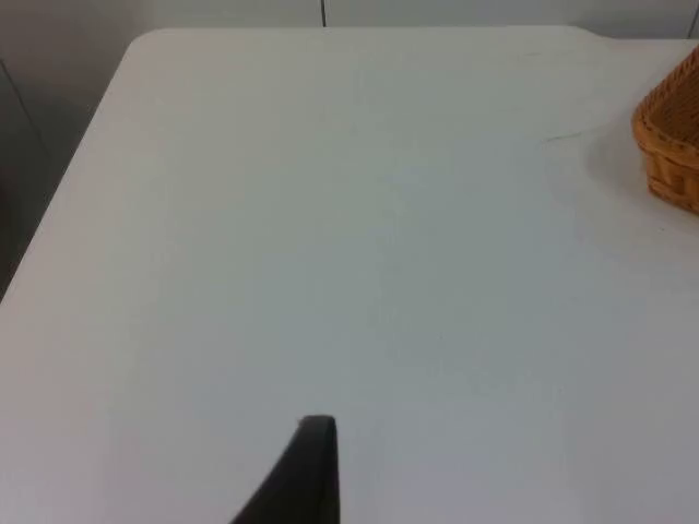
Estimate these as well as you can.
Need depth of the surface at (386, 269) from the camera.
524 millimeters
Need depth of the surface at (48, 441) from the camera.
438 millimeters
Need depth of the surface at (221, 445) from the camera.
431 millimeters
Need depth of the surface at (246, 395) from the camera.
454 millimeters
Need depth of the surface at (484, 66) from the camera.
704 millimeters
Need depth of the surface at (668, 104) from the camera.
574 millimeters
